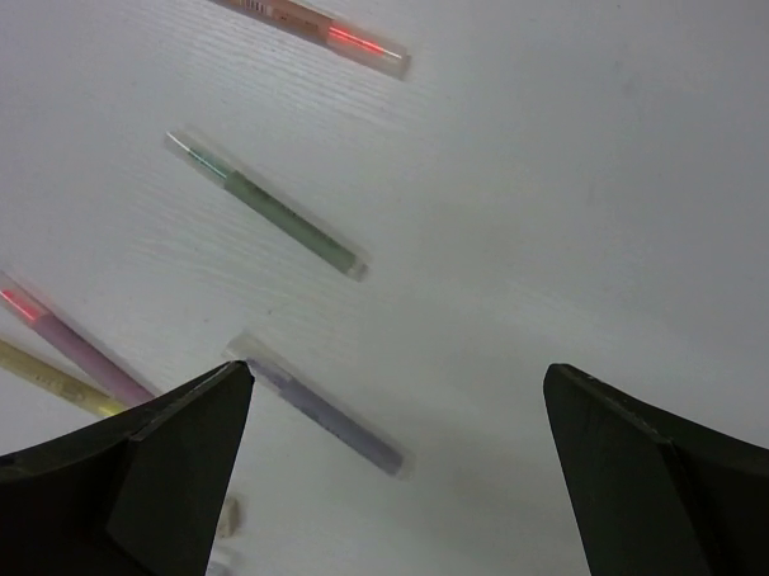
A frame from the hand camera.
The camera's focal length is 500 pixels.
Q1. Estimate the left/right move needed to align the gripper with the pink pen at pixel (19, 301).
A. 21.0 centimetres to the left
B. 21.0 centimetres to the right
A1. A

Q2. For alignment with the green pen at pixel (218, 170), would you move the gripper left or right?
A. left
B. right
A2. A

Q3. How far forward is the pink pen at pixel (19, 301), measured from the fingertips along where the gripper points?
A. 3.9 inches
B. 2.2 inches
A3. A

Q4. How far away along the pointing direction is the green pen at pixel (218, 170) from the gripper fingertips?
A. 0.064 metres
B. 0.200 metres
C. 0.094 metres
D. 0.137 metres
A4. D

